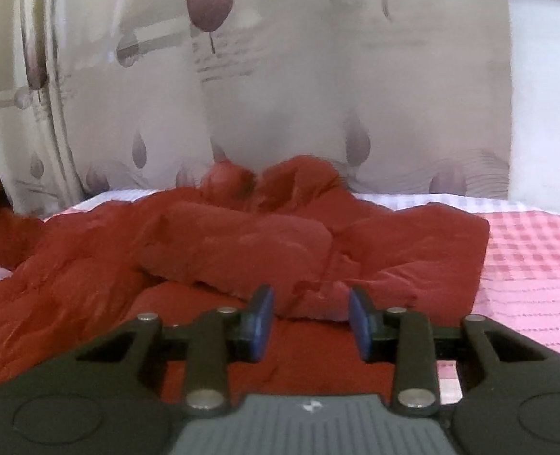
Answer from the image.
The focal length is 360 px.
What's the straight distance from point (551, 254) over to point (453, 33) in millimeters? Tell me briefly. approx 307 mm
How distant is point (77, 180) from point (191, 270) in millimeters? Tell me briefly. It's about 670 mm.
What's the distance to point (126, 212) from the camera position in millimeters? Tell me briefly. Around 523 mm.
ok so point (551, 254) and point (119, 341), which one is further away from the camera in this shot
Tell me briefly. That would be point (551, 254).
